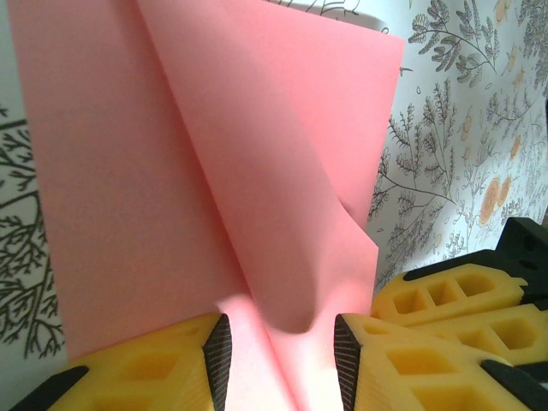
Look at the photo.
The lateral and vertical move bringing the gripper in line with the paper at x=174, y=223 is 2.5 centimeters to the left and 3.5 centimeters up.
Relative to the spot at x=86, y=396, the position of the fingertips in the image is higher.
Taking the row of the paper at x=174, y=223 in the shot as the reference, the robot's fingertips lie below it.
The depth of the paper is 7.6 centimeters.
